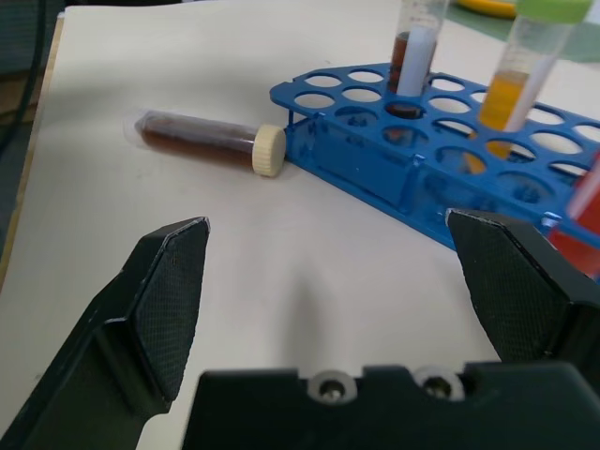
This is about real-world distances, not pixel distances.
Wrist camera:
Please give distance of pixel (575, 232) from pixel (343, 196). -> 0.129m.
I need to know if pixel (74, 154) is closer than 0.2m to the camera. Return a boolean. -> False
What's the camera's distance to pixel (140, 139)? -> 0.289m.
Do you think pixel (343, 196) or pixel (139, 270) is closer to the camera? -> Pixel (139, 270).
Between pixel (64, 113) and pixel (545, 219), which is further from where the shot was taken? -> Pixel (64, 113).
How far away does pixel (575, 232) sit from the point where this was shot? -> 0.161m.
